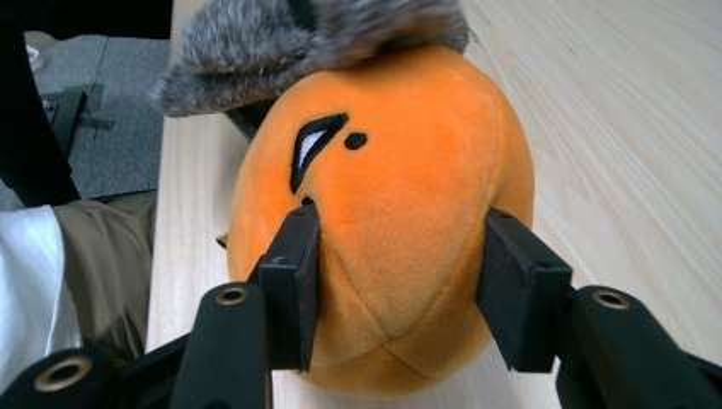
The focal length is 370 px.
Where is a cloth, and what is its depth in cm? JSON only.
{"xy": [38, 321], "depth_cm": 22.7}
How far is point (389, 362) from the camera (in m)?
0.086
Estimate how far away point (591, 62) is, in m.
0.324
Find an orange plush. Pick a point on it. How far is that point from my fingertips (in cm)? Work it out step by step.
Where the fingertips would meet: at (390, 226), depth ~ 11.2 cm
Orange plush: at (389, 140), depth ~ 9.2 cm
Forward = object depth - fingertip depth = 9.2 - 11.2 = -2.0 cm
Right of the fingertips ~ -0.2 cm
Down from the fingertips ~ -2.2 cm
Straight-line distance = sqrt(forward**2 + right**2 + down**2) = sqrt((-2.0)**2 + (-0.2)**2 + (-2.2)**2) = 3.0 cm
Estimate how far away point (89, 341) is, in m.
0.255
